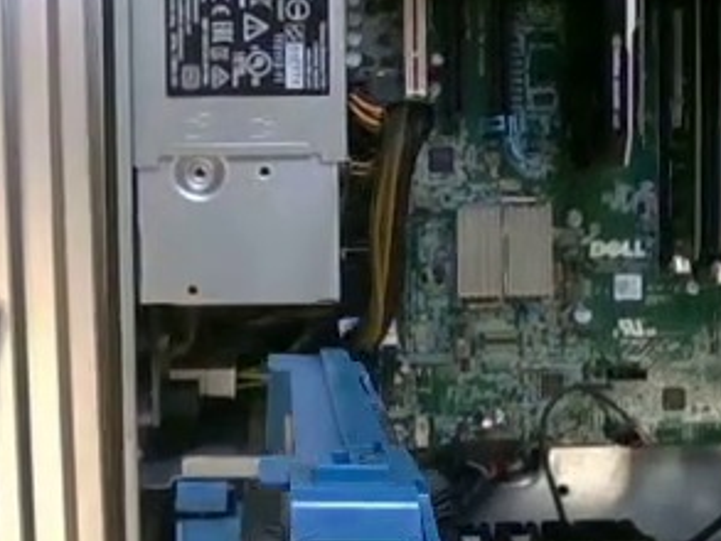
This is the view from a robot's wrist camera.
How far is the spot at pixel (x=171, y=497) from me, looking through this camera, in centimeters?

Depth: 31.6 cm.

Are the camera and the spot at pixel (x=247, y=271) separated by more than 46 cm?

No.

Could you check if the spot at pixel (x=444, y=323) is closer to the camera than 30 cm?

No.

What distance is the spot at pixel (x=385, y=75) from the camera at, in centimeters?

The camera is 44.5 cm from the spot at pixel (x=385, y=75).

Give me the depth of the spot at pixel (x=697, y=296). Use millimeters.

Approximately 472 mm.

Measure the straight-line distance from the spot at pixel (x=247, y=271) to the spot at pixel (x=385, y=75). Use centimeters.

They're about 17.5 cm apart.

